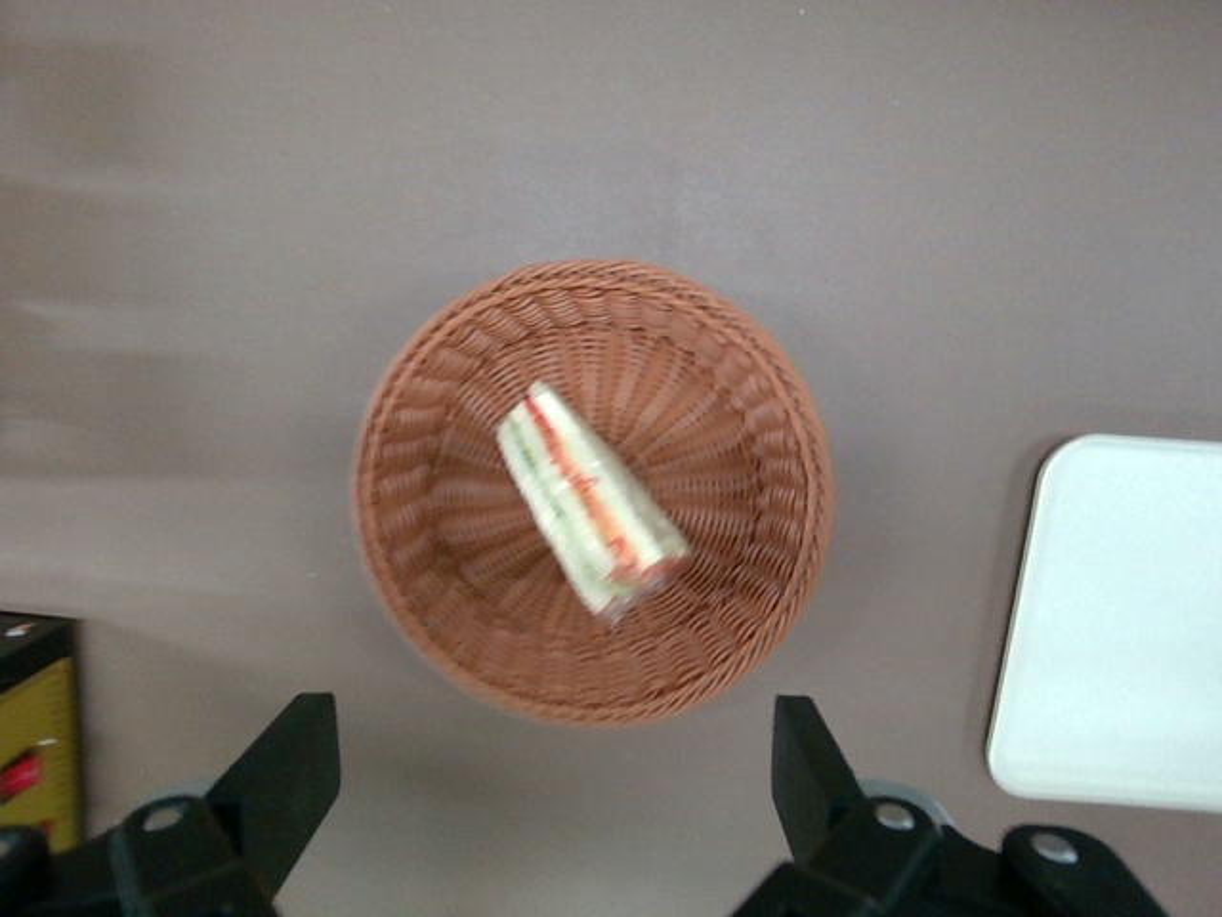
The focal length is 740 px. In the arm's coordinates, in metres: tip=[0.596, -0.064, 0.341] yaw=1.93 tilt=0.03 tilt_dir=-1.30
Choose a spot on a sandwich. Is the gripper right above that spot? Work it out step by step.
Sandwich: pixel (589, 501)
Where the gripper would land: (603, 491)
Offset right in the image ≈ -0.007 m
Offset up in the image ≈ -0.006 m
Image right, in the arm's axes = (cos(yaw), sin(yaw)) = (cos(1.93), sin(1.93)) = (-0.352, 0.936)
Image up, in the arm's axes = (-sin(yaw), cos(yaw)) = (-0.936, -0.352)
Move = offset right · image right + offset up · image up = -0.007 · (-0.352, 0.936) + (-0.006) · (-0.936, -0.352) = (0.008, -0.004) m
Goal = tip + move = (0.596, -0.064) + (0.008, -0.004) = (0.604, -0.068) m
Length of the move = √(0.008² + (-0.004)²) = 0.009 m
Lined up (within 0.02 m)? 0.009 < 0.02, so yes
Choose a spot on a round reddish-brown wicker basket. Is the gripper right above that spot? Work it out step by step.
Round reddish-brown wicker basket: pixel (421, 554)
Where the gripper would land: (603, 491)
Offset right in the image ≈ -0.124 m
Offset up in the image ≈ -0.056 m
Image right, in the arm's axes = (cos(yaw), sin(yaw)) = (cos(1.93), sin(1.93)) = (-0.352, 0.936)
Image up, in the arm's axes = (-sin(yaw), cos(yaw)) = (-0.936, -0.352)
Move = offset right · image right + offset up · image up = -0.124 · (-0.352, 0.936) + (-0.056) · (-0.936, -0.352) = (0.096, -0.096) m
Goal = tip + move = (0.596, -0.064) + (0.096, -0.096) = (0.692, -0.160) m
Length of the move = √(0.096² + (-0.096)²) = 0.136 m
Lined up (within 0.02 m)? 0.136 ≥ 0.02, so no
